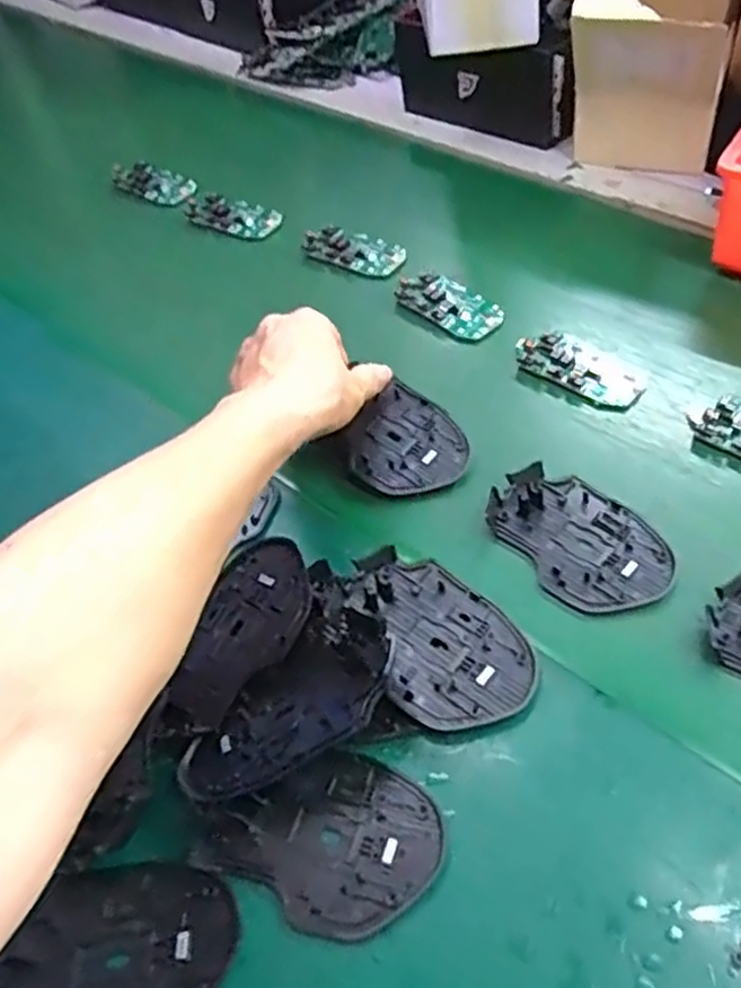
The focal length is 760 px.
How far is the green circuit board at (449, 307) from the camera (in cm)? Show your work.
Edges: (400, 279), (494, 331)
Real size ≈ 8.6 cm
Apparent size = √((494 − 400)² + (331 − 279)²) = 107 px
Distance from the camera = focal length × real size ÷ apparent size = 760 × 8.6 ÷ 107 = 61.1 cm
